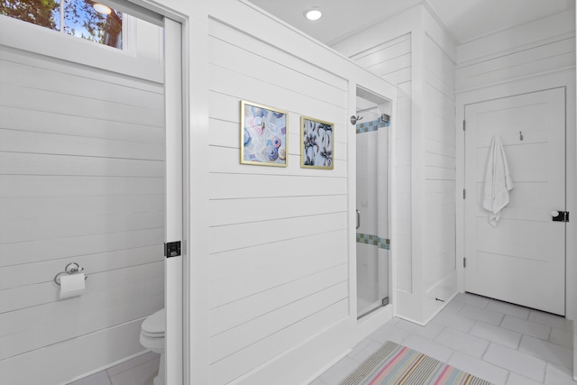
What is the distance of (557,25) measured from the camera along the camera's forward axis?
263 centimetres

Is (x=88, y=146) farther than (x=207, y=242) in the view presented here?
Yes

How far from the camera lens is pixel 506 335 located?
2340mm

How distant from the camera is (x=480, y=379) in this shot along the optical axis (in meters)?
1.82

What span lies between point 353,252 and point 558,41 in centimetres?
280

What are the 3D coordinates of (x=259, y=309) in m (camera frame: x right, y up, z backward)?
(-0.17, -0.66, -1.59)

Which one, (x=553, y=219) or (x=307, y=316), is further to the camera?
(x=553, y=219)

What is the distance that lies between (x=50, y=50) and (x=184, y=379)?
2134mm

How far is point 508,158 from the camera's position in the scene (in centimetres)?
295

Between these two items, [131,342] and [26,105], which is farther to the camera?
[131,342]

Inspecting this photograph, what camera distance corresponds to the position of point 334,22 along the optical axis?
2805mm

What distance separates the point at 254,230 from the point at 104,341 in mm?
1497

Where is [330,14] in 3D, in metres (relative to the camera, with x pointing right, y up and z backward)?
(0.40, 1.70, -2.69)

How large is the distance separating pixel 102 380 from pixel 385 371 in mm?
1914

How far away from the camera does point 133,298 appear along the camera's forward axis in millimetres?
2188

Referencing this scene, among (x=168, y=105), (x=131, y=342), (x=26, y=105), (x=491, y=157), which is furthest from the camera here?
(x=491, y=157)

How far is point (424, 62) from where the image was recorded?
8.50 feet

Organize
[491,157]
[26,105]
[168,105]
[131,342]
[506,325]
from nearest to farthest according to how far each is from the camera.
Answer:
[168,105]
[26,105]
[131,342]
[506,325]
[491,157]

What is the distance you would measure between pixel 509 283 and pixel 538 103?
1852 mm

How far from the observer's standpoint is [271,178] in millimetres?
1654

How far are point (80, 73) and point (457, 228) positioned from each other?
3861mm

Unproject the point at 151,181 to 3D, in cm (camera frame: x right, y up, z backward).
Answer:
(-111, 9, -227)

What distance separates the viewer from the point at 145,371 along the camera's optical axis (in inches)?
78.4
